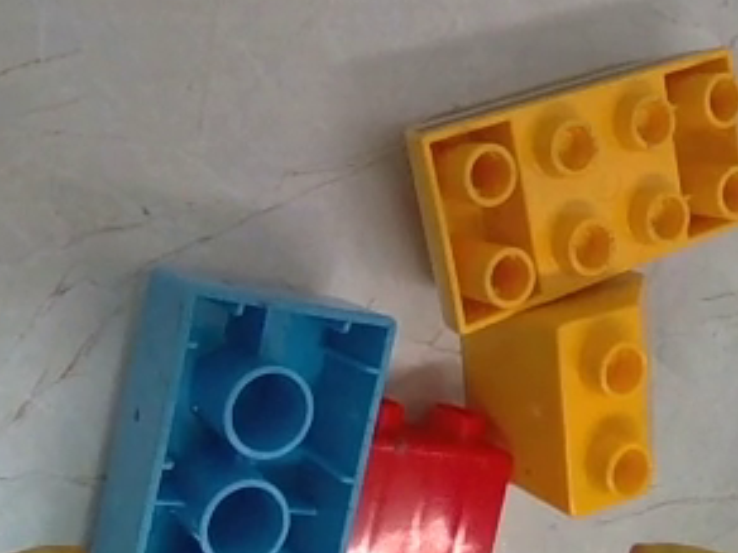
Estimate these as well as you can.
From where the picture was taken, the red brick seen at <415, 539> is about 15.9 cm away.
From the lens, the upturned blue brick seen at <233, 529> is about 14.1 cm away.
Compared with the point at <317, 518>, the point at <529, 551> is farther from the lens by 4.5 cm.
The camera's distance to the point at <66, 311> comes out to 14.4 cm.
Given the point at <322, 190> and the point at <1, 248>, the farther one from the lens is the point at <322, 190>.
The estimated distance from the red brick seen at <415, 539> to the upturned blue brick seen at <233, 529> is 3.2 cm.
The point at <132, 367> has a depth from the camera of 14.3 cm.
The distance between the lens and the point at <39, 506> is 14.6 cm.
